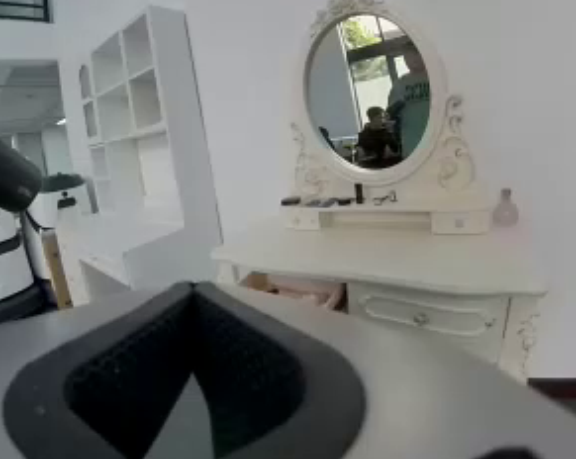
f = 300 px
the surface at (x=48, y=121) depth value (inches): 112.1
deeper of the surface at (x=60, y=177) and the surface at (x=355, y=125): surface at (x=60, y=177)
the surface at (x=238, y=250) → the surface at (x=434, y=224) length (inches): 25.9
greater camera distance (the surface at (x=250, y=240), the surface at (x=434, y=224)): surface at (x=250, y=240)
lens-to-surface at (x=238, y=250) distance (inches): 43.9
